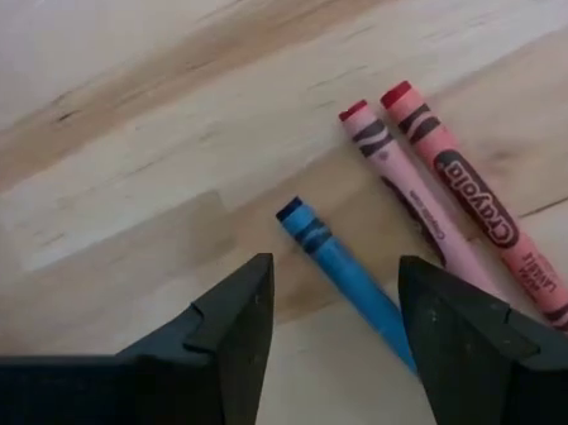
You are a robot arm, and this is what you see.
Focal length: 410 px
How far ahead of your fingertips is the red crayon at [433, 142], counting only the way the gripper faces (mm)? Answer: 6 millimeters
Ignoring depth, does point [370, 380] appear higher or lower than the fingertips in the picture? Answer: lower
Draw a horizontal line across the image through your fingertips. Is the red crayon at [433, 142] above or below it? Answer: above
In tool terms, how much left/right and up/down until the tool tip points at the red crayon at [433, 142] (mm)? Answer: right: 23 millimeters / up: 34 millimeters
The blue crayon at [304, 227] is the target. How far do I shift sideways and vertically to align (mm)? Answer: left: 9 millimeters / up: 12 millimeters
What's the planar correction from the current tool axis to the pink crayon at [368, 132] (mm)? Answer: right: 7 millimeters / up: 36 millimeters
